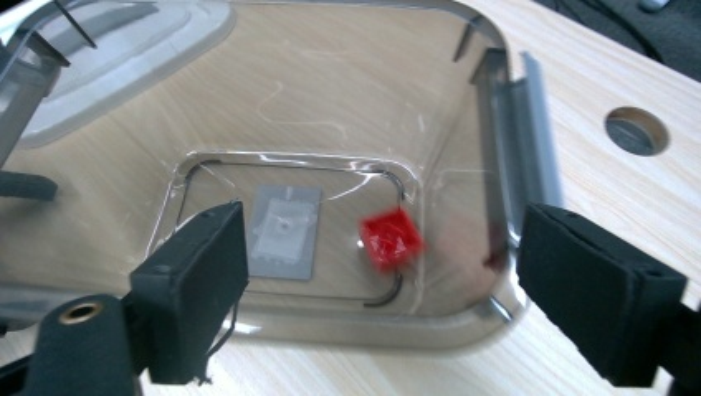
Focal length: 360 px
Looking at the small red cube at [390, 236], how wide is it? 4 cm
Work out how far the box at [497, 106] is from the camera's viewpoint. 15 cm
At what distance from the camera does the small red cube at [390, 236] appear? 24 cm
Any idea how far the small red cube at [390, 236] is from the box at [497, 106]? 12 cm
